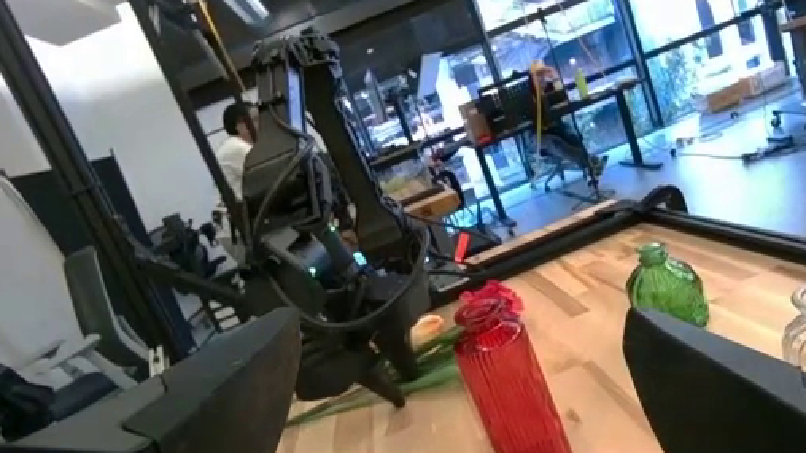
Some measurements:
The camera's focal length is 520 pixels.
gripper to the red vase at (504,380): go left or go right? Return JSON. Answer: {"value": "right"}
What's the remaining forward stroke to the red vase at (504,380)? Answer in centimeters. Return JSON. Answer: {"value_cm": 18.9}
